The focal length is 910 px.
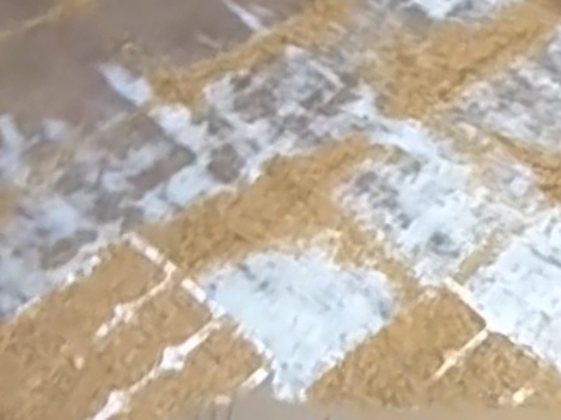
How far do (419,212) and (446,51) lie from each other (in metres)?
0.253

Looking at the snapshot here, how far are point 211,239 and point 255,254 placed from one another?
45 millimetres

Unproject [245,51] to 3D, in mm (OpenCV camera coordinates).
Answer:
(-42, -182, 1068)

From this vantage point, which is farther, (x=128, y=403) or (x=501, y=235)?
(x=501, y=235)

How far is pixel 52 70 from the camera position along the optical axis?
1.012 metres

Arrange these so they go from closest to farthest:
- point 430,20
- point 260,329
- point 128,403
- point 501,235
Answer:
point 128,403 → point 260,329 → point 501,235 → point 430,20

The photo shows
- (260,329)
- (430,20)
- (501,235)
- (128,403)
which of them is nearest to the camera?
(128,403)

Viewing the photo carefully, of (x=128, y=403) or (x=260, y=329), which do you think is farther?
(x=260, y=329)

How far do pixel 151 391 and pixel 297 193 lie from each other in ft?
1.015

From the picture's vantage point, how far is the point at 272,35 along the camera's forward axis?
1.094 metres

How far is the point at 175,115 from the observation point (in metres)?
0.997

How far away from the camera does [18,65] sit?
1010 mm

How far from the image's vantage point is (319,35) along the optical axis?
1.105 meters

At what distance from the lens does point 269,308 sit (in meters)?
0.853

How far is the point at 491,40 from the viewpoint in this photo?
3.692 ft

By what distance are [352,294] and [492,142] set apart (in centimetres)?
27.6

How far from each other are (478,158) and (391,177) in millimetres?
107

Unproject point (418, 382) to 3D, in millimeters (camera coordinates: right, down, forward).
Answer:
(112, 141, 737)

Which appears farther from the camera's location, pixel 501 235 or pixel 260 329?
pixel 501 235

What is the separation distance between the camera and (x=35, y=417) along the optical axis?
2.205 ft

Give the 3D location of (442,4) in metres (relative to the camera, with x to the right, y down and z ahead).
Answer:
(0.198, -0.251, 1.161)

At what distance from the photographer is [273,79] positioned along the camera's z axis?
105.0cm

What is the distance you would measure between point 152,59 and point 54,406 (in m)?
0.485
